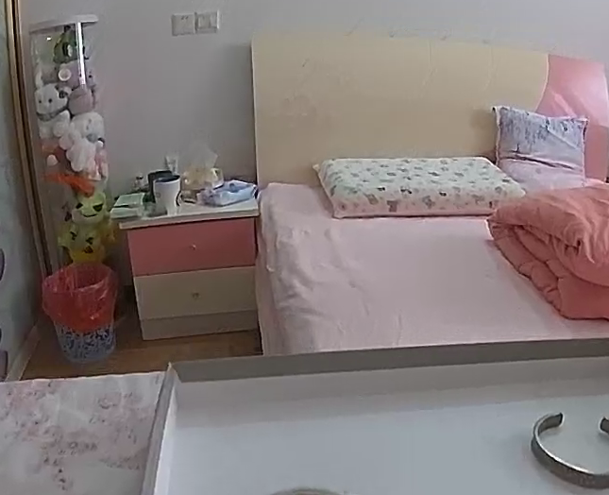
If you stretched a string from pixel x=232, y=342 straight to pixel x=571, y=9, how long would it be? -> approx. 198 centimeters
If you stretched a string from pixel x=499, y=171 straight to pixel x=248, y=319, how long would it be? -> approx. 105 centimeters
If you stretched a string from pixel x=486, y=63 straight to pixel x=176, y=329, how long would it be? -> approx. 157 centimeters
